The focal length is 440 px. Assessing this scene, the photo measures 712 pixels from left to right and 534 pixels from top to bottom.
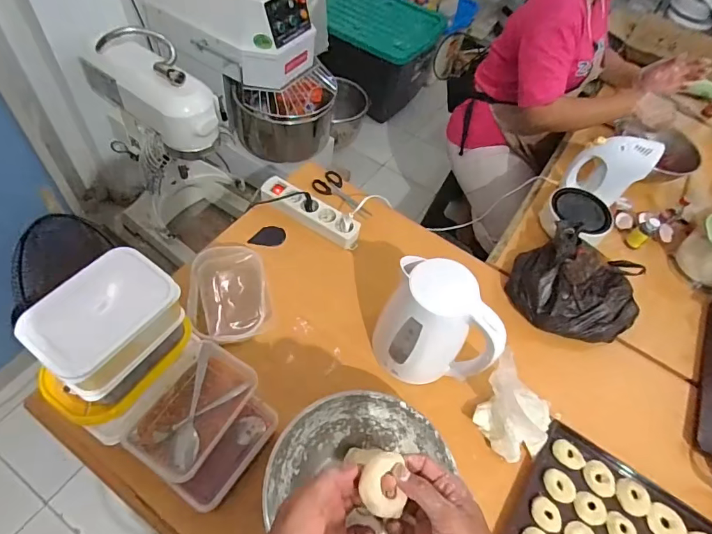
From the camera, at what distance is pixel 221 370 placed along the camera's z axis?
0.642 metres

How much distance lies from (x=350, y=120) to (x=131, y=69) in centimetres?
99.0

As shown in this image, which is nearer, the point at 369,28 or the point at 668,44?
the point at 668,44

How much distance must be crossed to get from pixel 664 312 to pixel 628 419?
10.26 inches

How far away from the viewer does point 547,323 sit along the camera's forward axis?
0.839 metres

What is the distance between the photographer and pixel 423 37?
76.63 inches

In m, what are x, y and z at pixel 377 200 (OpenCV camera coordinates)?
(0.044, -0.143, 0.964)

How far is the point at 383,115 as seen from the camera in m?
2.091

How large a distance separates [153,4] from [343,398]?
1411 mm

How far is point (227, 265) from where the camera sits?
0.808 m

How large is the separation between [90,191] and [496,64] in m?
1.471

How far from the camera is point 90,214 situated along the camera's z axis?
1.667 m

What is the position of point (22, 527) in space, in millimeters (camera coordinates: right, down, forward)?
(-911, 709, 1191)

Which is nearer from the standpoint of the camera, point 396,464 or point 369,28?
point 396,464

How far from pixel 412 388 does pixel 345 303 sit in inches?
7.93

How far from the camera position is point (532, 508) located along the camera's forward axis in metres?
0.696

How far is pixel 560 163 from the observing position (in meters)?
1.147

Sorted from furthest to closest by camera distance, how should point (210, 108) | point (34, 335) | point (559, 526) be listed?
point (210, 108) > point (559, 526) > point (34, 335)

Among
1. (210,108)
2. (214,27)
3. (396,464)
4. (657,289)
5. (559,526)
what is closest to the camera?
(396,464)

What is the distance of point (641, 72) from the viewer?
1248 millimetres

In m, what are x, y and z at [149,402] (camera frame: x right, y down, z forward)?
(-0.292, 0.191, 0.622)

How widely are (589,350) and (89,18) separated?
1.585m
